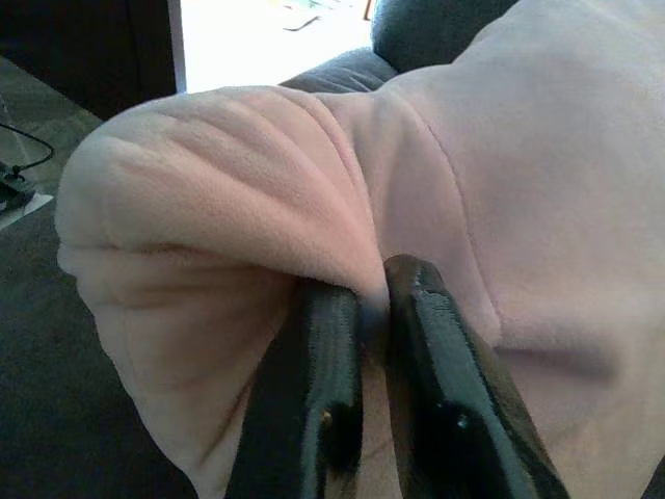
Q: Where along the depth axis is pixel (236, 172), counting from the camera?
A: 7.8 cm
Q: What depth does the camera see pixel (45, 408) at?
A: 20.0 cm
Q: Say how far pixel (373, 251) is from pixel (45, 408).
A: 20.2 cm
Q: Which one's further back, pixel (163, 192) or pixel (398, 32)?
A: pixel (398, 32)
Q: From where this photo was taken, how far away is pixel (181, 291)?
A: 8.8 cm
Q: Estimate depth: pixel (373, 251).
A: 8.3 cm
Q: Estimate the distance that separates pixel (236, 172) and pixel (398, 32).
A: 53.5 cm
